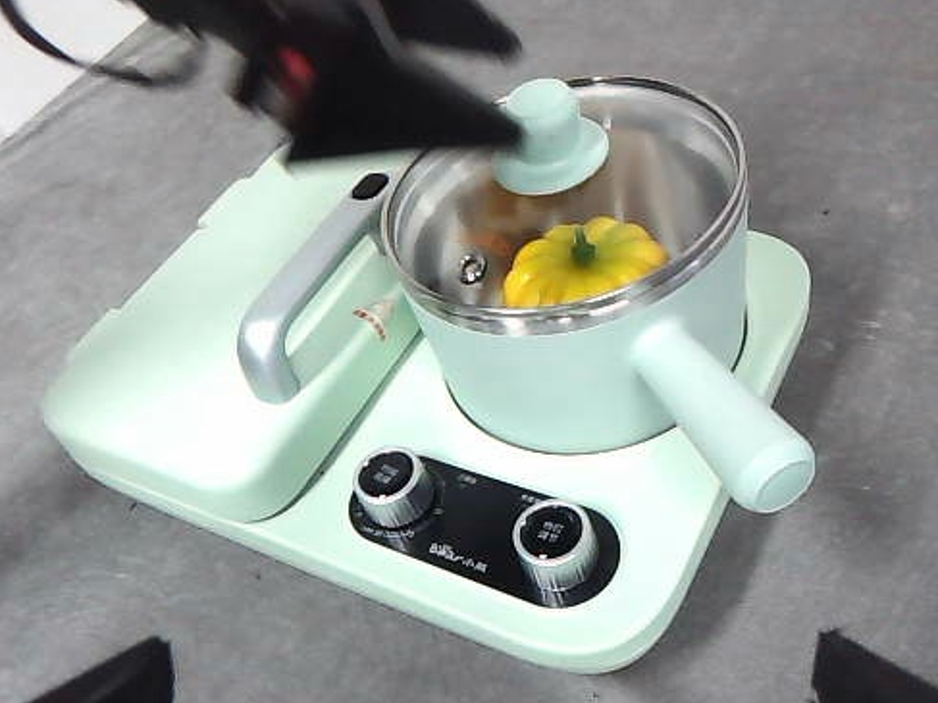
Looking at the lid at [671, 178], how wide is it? approx. 10.3 centimeters
